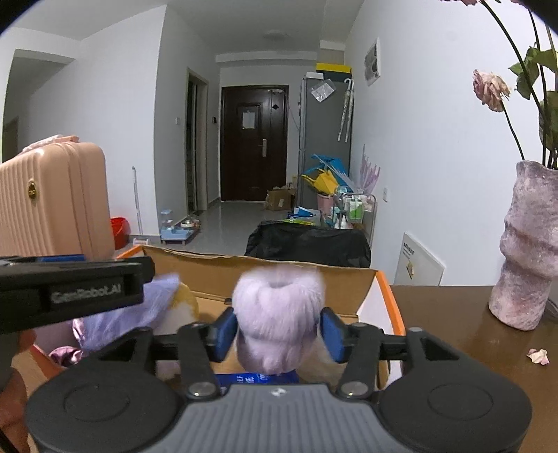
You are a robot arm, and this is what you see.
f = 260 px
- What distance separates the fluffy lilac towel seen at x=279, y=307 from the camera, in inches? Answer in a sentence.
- The camera is separated from the fluffy lilac towel seen at x=279, y=307 by 4.6 in.
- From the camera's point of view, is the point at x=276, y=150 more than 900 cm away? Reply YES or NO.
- NO
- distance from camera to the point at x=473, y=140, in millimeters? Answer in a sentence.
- The distance from the camera to the point at x=473, y=140 is 631 mm.
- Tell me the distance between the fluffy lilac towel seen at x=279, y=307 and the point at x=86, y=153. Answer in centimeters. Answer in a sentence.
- The segment joining the fluffy lilac towel seen at x=279, y=307 and the point at x=86, y=153 has a length of 39.4 cm.
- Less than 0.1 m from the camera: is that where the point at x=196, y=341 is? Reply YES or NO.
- YES
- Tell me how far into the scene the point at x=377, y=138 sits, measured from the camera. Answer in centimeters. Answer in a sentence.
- From where the picture was taken, the point at x=377, y=138 is about 167.4 cm away.
